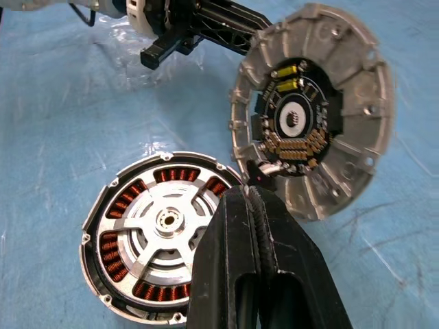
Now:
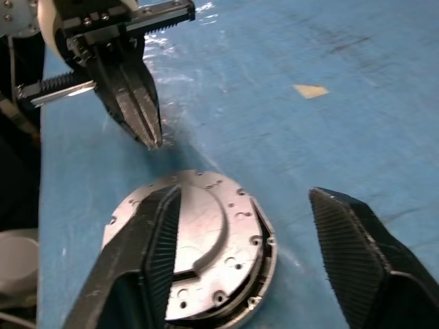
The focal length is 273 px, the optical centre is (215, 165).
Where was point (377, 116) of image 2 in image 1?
hidden
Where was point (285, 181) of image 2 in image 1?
hidden
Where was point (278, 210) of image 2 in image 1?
hidden
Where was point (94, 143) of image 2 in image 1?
[50, 114]
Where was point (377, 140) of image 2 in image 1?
hidden
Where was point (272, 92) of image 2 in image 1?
hidden
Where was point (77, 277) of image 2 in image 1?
[17, 263]
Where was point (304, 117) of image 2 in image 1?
hidden
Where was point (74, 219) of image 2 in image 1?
[19, 198]
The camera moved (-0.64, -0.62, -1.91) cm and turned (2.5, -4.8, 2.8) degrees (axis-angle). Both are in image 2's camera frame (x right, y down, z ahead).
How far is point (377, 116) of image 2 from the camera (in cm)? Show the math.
Same point in image 1: hidden, so can't triangulate
Depth ≈ 24.1 cm
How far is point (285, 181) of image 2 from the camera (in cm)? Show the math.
Same point in image 1: hidden, so can't triangulate
Depth ≈ 21.3 cm
